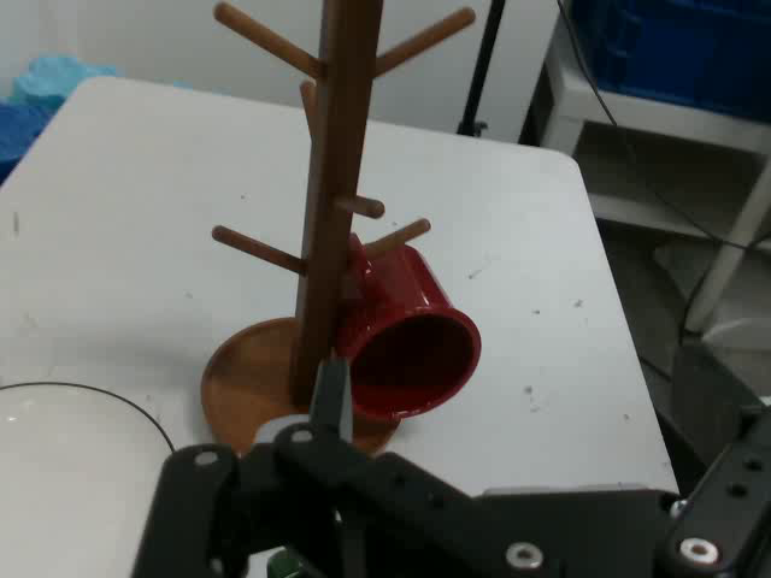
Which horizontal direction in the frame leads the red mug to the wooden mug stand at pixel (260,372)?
Left
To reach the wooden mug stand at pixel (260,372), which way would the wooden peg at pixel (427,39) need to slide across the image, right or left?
Left
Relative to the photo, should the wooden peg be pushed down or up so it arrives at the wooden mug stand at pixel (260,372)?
Down
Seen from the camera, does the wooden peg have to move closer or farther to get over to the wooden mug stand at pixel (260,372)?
Farther
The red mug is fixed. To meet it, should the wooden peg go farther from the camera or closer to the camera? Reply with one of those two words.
Farther
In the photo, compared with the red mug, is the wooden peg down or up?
Up
